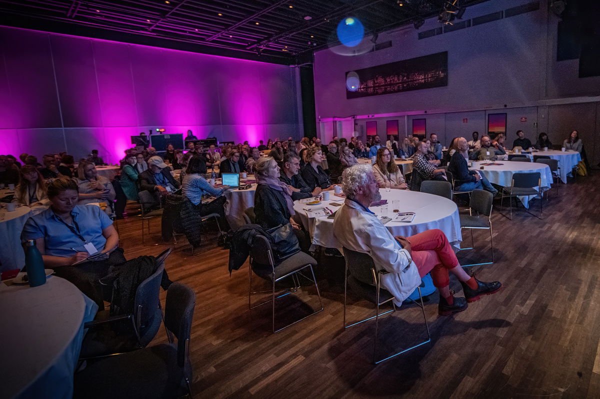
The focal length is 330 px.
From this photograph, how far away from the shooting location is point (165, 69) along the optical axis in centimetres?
1487

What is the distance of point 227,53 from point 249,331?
53.2 feet

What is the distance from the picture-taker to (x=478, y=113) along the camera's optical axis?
515 inches

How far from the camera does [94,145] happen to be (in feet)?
43.2

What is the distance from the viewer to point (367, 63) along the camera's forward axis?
16297 millimetres

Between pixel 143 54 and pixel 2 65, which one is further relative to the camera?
pixel 143 54

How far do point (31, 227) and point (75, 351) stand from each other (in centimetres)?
173

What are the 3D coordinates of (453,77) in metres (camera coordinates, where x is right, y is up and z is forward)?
(6.22, 4.94, 13.52)

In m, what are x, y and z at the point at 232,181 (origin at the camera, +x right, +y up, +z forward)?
(-1.29, 0.35, 6.38)

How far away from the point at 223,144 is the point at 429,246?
45.4 feet

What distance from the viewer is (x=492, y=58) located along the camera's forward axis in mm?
12359

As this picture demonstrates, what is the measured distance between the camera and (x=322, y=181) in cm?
608

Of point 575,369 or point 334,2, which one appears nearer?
point 575,369

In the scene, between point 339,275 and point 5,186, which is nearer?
point 339,275

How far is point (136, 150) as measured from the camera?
10594mm

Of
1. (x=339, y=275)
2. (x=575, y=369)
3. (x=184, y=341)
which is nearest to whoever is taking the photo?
(x=184, y=341)

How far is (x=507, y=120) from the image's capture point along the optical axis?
490 inches

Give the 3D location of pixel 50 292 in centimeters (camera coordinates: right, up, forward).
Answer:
(-150, -56, 201)

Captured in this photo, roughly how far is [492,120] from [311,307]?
41.2 feet

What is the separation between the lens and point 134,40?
1366 centimetres

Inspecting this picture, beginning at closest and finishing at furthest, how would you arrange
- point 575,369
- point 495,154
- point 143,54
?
point 575,369 → point 495,154 → point 143,54

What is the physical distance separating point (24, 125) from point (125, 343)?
43.8ft

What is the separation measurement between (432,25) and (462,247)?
40.9ft
